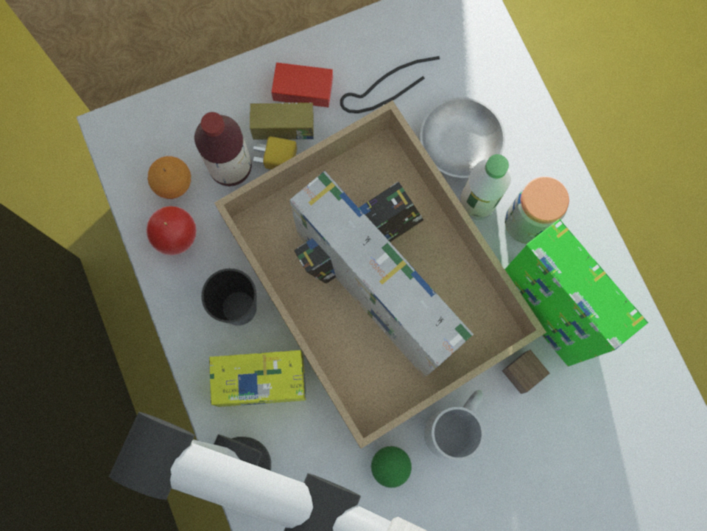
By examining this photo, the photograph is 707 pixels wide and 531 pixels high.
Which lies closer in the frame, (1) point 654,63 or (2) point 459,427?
(2) point 459,427

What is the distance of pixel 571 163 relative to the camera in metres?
1.269

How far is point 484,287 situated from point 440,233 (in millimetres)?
105

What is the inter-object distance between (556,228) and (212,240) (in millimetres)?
512

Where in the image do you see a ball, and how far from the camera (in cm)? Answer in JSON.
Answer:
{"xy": [391, 467], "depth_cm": 111.6}

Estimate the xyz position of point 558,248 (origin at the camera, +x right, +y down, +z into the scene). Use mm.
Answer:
(253, -20, 1016)

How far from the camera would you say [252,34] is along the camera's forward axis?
4.943 ft

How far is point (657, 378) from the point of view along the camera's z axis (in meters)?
1.201

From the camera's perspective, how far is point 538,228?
1.150 m

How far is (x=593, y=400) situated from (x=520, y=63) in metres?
0.532

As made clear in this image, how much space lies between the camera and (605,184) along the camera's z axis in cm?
197.0

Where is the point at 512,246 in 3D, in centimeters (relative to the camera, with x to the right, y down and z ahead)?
(23.9, -2.8, 124.0)

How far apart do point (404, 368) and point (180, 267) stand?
36.4 centimetres

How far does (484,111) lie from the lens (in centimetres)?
126.3

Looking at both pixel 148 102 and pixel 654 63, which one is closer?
pixel 148 102

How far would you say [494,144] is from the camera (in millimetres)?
1260

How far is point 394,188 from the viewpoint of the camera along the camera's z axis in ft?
3.667

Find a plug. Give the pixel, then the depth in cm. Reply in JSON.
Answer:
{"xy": [275, 152], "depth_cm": 123.2}
